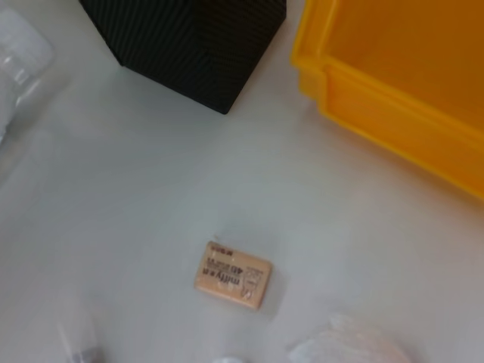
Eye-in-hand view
How long do you think the eraser is? -> The length of the eraser is about 0.033 m.
width of the eraser? -> A grasp on the eraser requires a jaw opening of about 0.022 m.
Of the eraser and the bin, which sits deeper in the scene? -> Of the eraser and the bin, the camera is farther from the eraser.
